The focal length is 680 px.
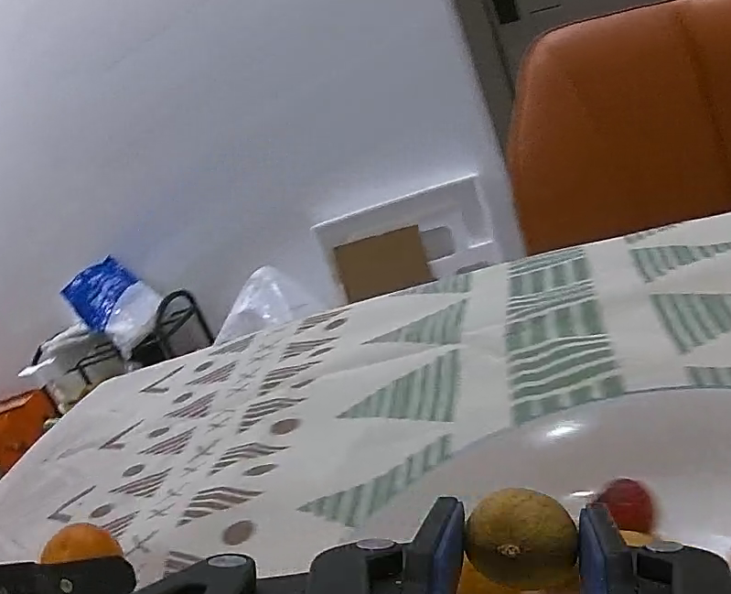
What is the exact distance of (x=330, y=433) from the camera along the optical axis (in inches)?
14.44

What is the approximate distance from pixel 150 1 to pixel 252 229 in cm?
71.0

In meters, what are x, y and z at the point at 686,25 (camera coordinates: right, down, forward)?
(0.336, -0.309, 0.650)

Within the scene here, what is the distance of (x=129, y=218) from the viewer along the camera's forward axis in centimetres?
197.0

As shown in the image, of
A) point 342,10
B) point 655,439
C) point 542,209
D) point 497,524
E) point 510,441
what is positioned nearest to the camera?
point 497,524

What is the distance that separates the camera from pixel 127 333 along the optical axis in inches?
73.69

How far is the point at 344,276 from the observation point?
70.72 inches

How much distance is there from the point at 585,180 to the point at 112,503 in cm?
50.3

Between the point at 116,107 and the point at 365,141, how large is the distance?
2.486 feet

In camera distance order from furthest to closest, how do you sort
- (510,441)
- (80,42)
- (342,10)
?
1. (80,42)
2. (342,10)
3. (510,441)

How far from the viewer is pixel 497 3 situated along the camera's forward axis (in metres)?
1.480

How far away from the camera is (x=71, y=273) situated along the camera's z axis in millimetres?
2107

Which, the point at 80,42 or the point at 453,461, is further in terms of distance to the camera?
the point at 80,42

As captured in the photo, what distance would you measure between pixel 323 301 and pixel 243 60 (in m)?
0.680

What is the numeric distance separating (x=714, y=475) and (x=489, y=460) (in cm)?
7.9

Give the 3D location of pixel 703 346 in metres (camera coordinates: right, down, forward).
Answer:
(0.159, 0.022, 0.294)

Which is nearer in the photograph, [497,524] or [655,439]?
[497,524]

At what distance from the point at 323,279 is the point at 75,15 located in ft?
3.592

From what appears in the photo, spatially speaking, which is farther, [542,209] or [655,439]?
[542,209]

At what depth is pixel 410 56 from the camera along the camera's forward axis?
1.588m

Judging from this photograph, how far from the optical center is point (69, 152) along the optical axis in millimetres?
1932

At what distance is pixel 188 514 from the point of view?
33.5 centimetres

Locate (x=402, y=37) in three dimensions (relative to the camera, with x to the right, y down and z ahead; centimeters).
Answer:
(6.6, -62.6, 157.5)
